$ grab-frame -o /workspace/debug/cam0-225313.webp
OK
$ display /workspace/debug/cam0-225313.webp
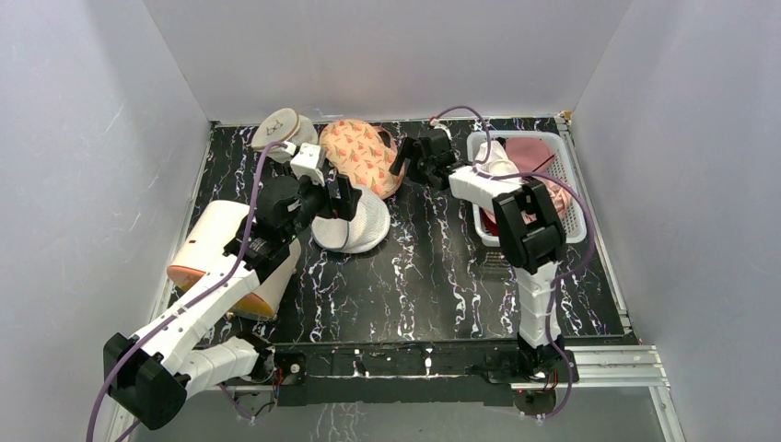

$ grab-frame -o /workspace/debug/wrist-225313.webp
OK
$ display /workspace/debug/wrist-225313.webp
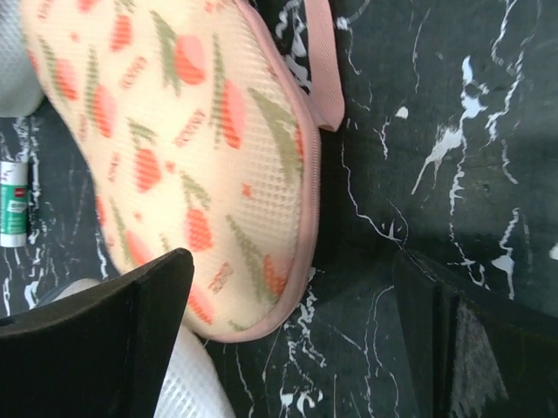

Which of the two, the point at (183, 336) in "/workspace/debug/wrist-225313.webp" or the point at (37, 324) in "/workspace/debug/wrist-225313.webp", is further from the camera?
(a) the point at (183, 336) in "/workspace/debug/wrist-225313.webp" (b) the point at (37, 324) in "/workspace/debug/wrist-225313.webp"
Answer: (a)
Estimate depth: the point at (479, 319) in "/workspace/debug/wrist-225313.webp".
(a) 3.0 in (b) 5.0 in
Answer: (a)
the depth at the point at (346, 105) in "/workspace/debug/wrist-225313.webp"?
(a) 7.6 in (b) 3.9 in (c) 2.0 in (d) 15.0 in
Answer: (a)
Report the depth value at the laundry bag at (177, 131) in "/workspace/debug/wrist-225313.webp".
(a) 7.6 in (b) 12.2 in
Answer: (a)
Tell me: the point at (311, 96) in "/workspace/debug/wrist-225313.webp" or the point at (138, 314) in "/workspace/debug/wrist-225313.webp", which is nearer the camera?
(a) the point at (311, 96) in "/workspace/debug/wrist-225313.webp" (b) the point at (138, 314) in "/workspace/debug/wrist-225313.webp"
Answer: (b)
